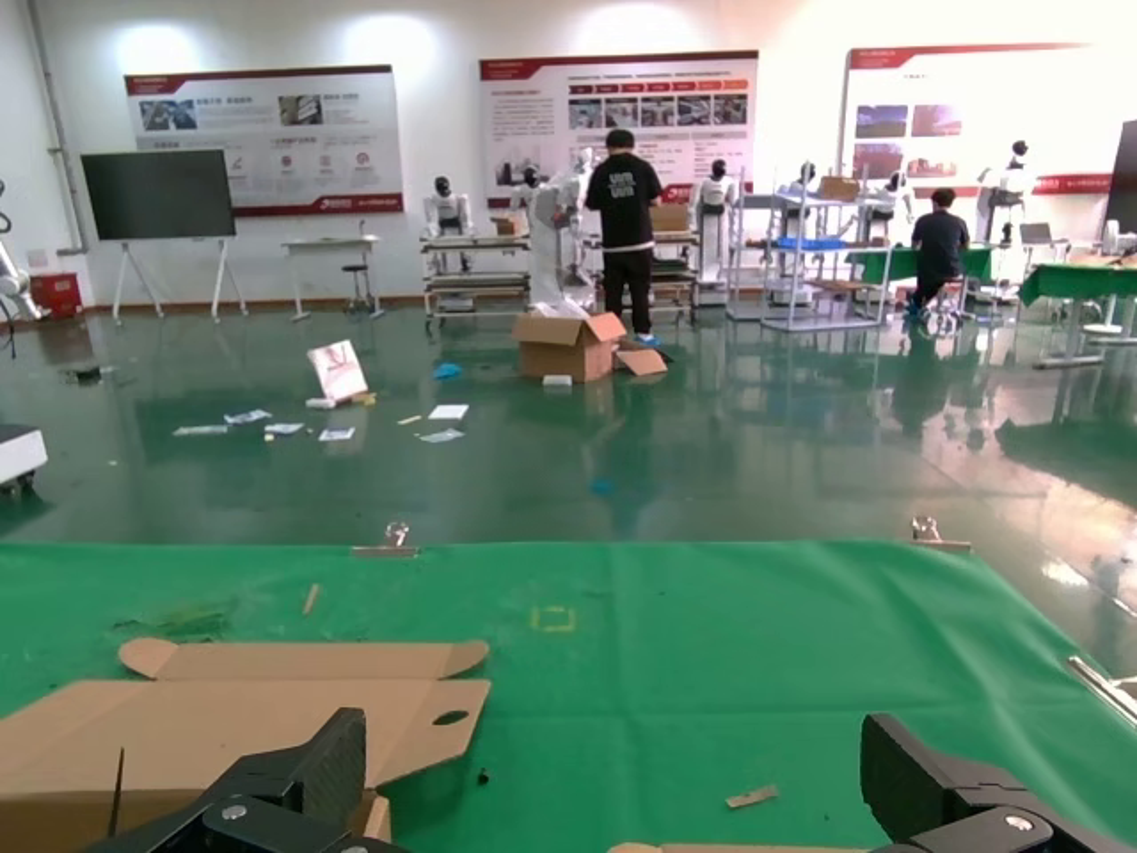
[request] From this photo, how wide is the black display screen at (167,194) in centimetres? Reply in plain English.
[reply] I'd estimate 78.1 cm.
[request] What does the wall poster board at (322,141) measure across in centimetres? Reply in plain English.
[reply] Best guess: 133.9 cm.
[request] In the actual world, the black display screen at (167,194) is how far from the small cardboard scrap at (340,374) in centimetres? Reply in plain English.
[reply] They're about 424.6 cm apart.
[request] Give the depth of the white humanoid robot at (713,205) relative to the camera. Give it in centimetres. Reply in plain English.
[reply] Maybe 693.6 cm.
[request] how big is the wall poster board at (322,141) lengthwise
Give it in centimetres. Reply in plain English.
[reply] Approximately 248.1 cm.
